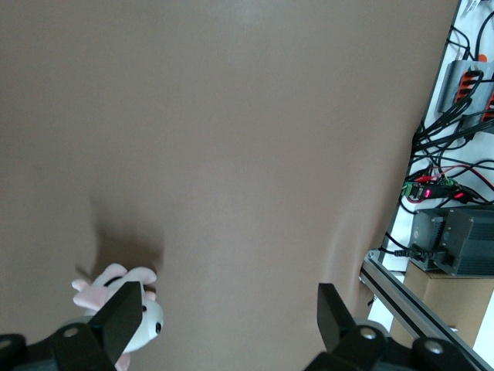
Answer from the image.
Relative to the gripper, is the pink toy on the left?
=> Yes
How far forward until the jaws are level with the pink toy? Round it. Reply in plain English.
=> Approx. 26 cm.
